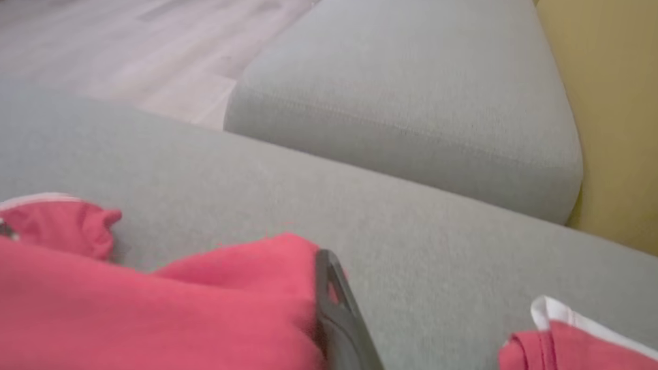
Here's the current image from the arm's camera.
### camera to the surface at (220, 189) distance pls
I'd say 31.5 cm.

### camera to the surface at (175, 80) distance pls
I'd say 129.8 cm.

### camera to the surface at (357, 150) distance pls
I'd say 50.9 cm.

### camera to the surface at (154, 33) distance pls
I'd say 163.0 cm.

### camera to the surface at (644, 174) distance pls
I'd say 42.6 cm.

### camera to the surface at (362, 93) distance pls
I'd say 54.4 cm.

